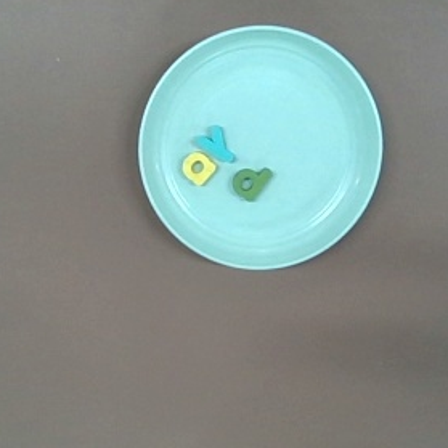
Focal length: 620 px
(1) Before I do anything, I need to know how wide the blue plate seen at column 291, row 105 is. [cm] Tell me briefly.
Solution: The blue plate seen at column 291, row 105 is roughly 19.8 centimetres across.
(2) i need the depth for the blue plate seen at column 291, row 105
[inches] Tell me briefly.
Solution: The blue plate seen at column 291, row 105 lies at roughly 20.3 inches from the camera.
